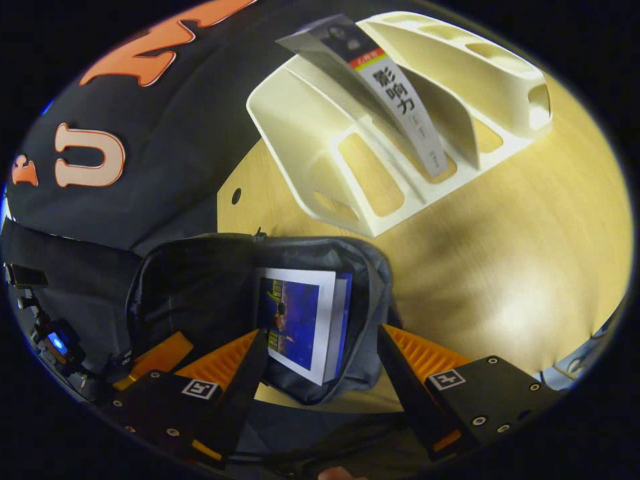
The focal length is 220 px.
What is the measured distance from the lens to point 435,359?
0.085 meters

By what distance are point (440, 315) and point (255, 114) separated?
34.7cm

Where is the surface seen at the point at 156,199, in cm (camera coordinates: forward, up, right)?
(56.2, 16.7, -56.0)

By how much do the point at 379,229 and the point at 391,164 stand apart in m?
0.105

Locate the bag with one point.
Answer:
[369, 277]

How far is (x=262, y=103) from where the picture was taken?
23.1cm

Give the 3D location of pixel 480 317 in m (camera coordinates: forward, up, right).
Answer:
(0.157, -0.086, 0.164)

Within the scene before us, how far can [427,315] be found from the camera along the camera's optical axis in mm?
197

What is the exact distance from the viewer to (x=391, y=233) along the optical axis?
24.8 cm

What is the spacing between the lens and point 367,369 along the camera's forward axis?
213mm

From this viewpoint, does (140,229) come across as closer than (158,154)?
No

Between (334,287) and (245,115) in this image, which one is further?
(245,115)

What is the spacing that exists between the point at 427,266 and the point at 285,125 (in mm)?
279

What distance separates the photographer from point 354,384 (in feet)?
0.711

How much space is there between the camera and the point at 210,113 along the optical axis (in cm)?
39.2

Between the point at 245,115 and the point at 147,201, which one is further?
the point at 147,201

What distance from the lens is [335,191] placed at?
0.825 ft

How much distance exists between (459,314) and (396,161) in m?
0.227

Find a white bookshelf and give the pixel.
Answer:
(351, 173)
